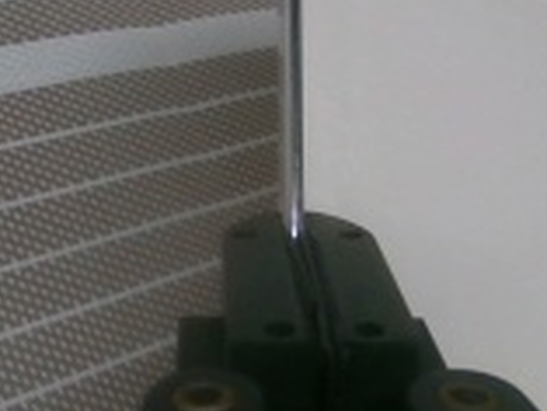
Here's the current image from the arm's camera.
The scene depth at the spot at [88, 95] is 17.1 cm.
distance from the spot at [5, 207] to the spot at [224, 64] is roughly 7.1 cm
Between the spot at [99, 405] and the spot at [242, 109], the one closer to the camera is the spot at [99, 405].
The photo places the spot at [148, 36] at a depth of 18.6 cm.
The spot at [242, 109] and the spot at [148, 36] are 3.0 cm apart.
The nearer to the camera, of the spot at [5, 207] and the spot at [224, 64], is the spot at [5, 207].
